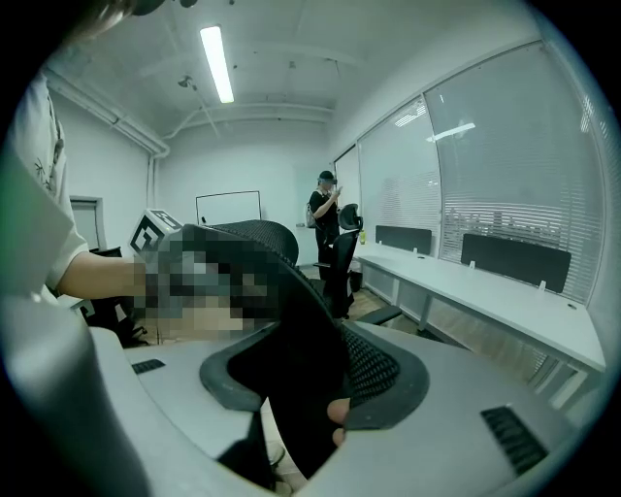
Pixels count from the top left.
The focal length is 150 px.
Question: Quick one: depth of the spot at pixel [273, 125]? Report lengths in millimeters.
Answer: 2552 millimeters

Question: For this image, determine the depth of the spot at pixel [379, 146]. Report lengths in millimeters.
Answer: 1554 millimeters

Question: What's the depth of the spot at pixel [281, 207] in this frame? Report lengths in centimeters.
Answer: 294.6 centimeters

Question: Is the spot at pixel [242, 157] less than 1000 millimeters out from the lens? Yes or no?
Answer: no

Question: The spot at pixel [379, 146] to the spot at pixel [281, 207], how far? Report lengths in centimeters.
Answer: 209.9 centimeters

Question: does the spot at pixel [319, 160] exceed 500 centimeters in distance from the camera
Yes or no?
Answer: no

